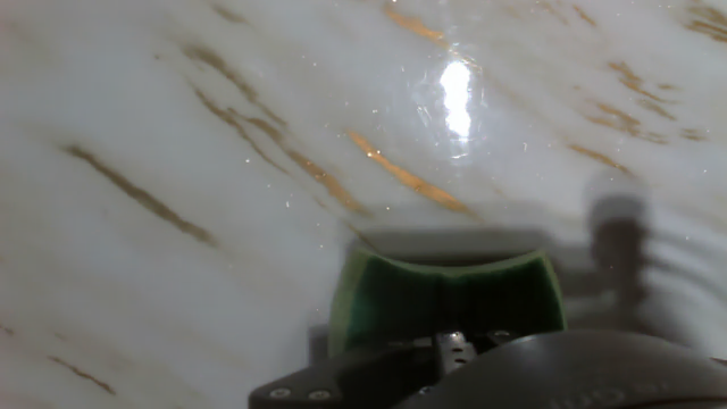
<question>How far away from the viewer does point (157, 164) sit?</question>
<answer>25.3 centimeters</answer>
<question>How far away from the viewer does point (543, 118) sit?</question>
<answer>23.8 centimeters</answer>
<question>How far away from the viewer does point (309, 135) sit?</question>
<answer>24.6 centimeters</answer>
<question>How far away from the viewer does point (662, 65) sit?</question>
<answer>23.2 centimeters</answer>
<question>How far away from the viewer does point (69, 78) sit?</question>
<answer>25.3 centimeters</answer>
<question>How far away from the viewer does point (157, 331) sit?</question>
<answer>25.9 centimeters</answer>
